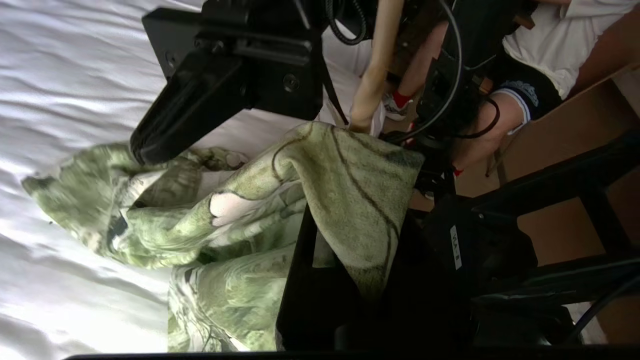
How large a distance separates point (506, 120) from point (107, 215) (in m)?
1.176

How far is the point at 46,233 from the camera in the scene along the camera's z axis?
1.105ft

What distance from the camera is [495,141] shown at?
116.9 centimetres

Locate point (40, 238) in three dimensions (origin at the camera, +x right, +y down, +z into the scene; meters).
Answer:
(-0.291, 0.059, 0.333)

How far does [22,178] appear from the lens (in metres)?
0.360

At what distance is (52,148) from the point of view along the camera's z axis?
1.249 feet

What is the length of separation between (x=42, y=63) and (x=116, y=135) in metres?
0.151

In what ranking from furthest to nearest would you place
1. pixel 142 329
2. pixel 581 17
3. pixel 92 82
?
pixel 581 17, pixel 92 82, pixel 142 329

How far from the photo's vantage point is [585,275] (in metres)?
0.193

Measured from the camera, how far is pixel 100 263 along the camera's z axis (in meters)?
0.336

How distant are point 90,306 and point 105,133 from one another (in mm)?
217

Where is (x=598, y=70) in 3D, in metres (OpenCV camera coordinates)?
(0.997, -0.399, 1.140)

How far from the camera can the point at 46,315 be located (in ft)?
0.998

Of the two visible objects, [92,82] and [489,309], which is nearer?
[489,309]

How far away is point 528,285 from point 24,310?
0.426m

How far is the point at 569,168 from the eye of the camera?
23.0 cm

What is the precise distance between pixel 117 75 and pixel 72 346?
14.28 inches

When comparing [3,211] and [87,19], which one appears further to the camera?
[87,19]

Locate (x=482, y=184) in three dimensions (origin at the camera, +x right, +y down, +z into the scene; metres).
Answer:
(0.809, 0.012, 1.599)

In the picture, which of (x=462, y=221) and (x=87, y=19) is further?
(x=87, y=19)

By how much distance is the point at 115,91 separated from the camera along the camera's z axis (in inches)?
18.00

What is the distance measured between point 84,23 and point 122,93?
15.1 centimetres

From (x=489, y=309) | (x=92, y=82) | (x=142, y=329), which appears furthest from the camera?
(x=92, y=82)
